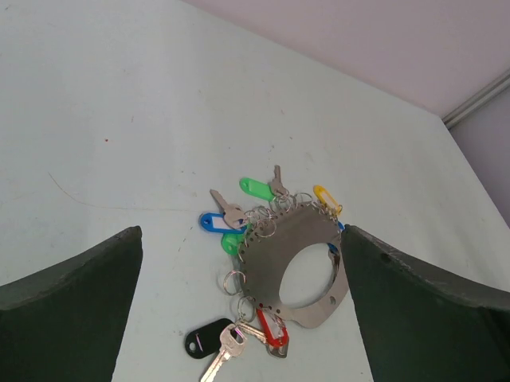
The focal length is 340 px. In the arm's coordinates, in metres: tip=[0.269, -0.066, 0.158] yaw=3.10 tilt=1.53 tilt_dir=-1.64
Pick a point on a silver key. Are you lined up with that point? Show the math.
Silver key: pixel (225, 348)
Spot straight below the gripper: (143, 326)
Error right in the picture ≈ 0.068 m
Error up in the picture ≈ -0.008 m
Picture right, in the arm's axes = (cos(yaw), sin(yaw)) = (cos(3.10), sin(3.10)) = (-0.999, 0.042)
Picture up, in the arm's axes = (-sin(yaw), cos(yaw)) = (-0.042, -0.999)
Move = error right * picture right + error up * picture up = 0.068 * (-0.999, 0.042) + (-0.008) * (-0.042, -0.999) = (-0.068, 0.011) m
New position = tip + move = (0.269, -0.066) + (-0.068, 0.011) = (0.201, -0.055) m
Distance to move = sqrt((-0.068)^2 + 0.011^2) = 0.069 m
Lined up (within 0.02 m)? 0.069 >= 0.02, so no
